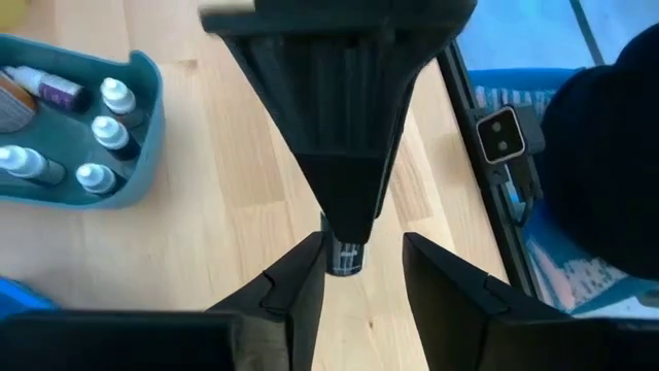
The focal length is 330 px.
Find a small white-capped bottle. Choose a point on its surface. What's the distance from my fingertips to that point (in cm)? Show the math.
Where the fingertips would meet: pixel (363, 247), depth ≈ 11.0 cm
Small white-capped bottle: pixel (101, 181), depth ≈ 20.1 cm
Ahead = object depth - fingertip depth = 20.1 - 11.0 = 9.1 cm
Right of the fingertips ≈ -15.1 cm
Down from the fingertips ≈ -2.3 cm
Distance = √(ahead² + right² + down²) = √(9.1² + (-15.1)² + (-2.3)²) = 17.8 cm
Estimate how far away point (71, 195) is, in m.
0.228
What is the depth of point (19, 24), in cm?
25.2
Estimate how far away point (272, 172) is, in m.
0.276
